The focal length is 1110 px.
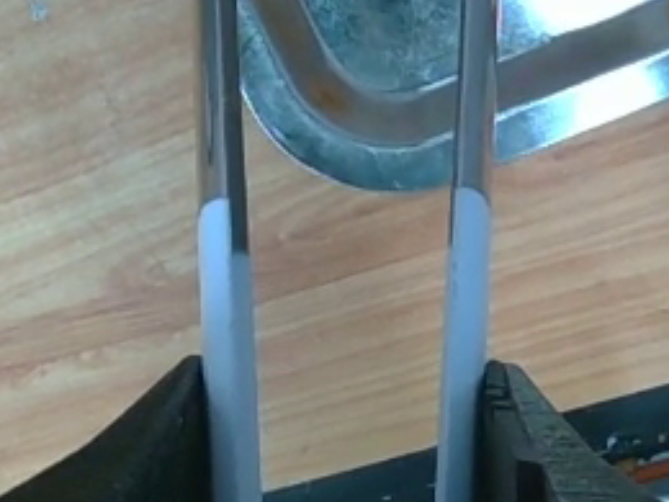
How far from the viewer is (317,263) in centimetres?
28.4

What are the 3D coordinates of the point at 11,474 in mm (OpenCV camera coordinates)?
(-91, 63, 319)

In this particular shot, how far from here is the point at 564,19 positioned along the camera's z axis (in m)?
0.252

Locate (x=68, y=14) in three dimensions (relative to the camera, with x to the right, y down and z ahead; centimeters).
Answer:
(-6.1, -5.5, 26.0)

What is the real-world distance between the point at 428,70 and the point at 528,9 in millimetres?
27

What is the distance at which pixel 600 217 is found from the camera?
274 millimetres

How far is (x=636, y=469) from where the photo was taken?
328mm

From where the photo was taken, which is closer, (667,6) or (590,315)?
(667,6)

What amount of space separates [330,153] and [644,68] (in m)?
0.074

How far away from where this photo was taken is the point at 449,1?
25.1 cm

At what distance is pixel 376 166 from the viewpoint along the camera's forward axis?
261 millimetres

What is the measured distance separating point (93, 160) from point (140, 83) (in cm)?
2.4

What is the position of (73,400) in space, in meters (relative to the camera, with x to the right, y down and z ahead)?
(-0.071, 0.041, 0.307)

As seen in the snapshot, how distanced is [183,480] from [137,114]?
16.8cm

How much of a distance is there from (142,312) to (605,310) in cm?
12.1

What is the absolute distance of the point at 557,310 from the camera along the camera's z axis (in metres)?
0.286

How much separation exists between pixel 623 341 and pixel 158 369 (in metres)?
0.125

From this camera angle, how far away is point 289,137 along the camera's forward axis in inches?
10.11

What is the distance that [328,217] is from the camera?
0.913ft
